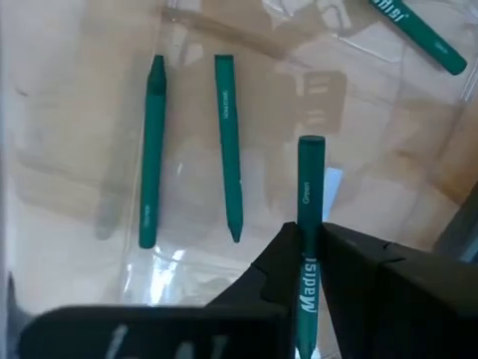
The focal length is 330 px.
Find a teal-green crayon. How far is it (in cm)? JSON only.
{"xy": [224, 60], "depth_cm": 13.5}
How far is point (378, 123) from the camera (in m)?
0.164
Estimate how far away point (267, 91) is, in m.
0.147
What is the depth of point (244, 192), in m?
0.168
